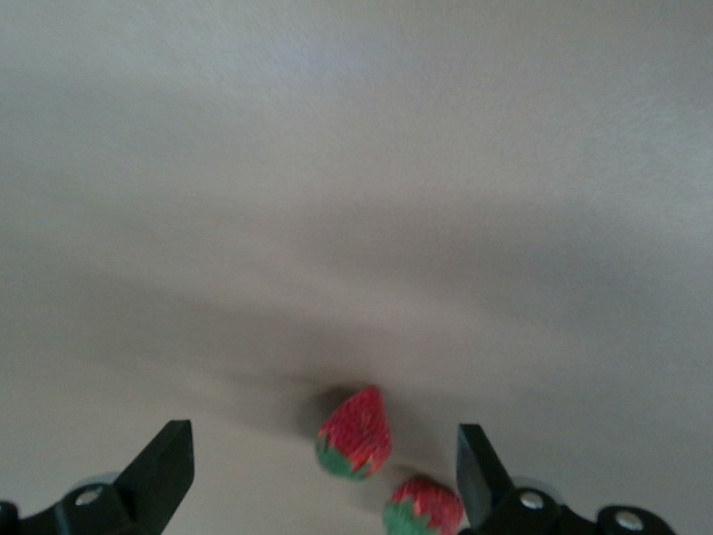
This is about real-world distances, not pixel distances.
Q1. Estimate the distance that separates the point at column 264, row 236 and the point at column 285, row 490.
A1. From the point at column 264, row 236 to the point at column 285, row 490 it is 130 mm.

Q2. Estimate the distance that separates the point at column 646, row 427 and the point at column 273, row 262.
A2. From the point at column 646, row 427 to the point at column 273, row 262 it is 180 mm.

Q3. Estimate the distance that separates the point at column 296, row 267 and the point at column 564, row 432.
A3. From the point at column 296, row 267 to the point at column 564, row 432 it is 141 mm.

